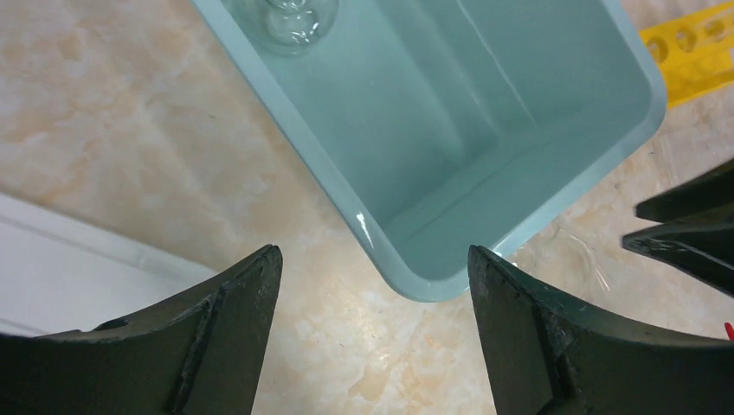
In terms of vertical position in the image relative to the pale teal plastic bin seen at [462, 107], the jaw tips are further down.
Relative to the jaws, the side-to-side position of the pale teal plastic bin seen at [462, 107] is 8.5 cm right.
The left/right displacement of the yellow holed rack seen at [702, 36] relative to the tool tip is 28.3 cm right.
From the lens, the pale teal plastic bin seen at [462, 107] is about 35.7 cm away.
